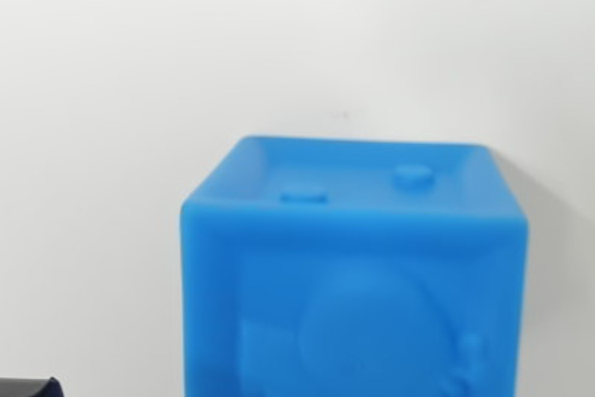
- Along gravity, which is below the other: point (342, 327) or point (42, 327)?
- Point (42, 327).
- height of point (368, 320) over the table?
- ~4.9 centimetres.
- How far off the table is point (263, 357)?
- ~4.9 centimetres.
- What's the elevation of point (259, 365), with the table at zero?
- ~4.9 centimetres.
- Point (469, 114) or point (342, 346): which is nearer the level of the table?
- Point (469, 114).
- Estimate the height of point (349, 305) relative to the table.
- ~4.9 centimetres.
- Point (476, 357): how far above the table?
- ~5.1 centimetres.
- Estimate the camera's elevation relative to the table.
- ~16.0 centimetres.
